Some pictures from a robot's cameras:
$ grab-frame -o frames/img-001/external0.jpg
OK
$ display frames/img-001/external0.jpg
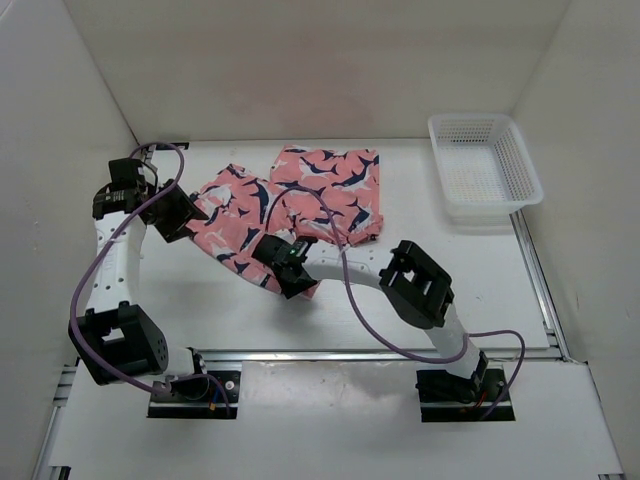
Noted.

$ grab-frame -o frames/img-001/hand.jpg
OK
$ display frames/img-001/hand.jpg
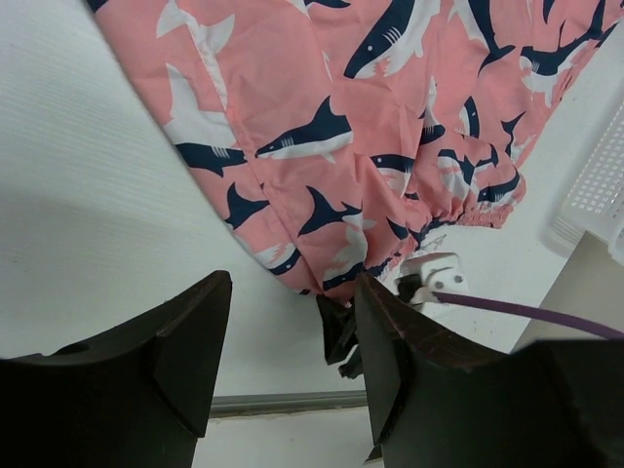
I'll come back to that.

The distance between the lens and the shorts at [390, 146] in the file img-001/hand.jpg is 37.8 cm.
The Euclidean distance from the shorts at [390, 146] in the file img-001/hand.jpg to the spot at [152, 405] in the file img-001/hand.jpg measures 34.5 cm.
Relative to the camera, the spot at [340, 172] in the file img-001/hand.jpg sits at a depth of 35.8 cm.
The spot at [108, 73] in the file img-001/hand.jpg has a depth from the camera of 25.1 cm.
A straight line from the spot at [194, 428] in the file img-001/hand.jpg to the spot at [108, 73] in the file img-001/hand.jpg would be 23.9 cm long.
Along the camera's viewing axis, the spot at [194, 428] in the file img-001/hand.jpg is 10.4 cm out.
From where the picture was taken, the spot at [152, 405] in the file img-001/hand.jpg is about 7.7 cm away.
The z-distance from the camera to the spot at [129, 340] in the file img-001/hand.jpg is 8.0 cm.
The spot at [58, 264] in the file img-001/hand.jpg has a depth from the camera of 28.4 cm.
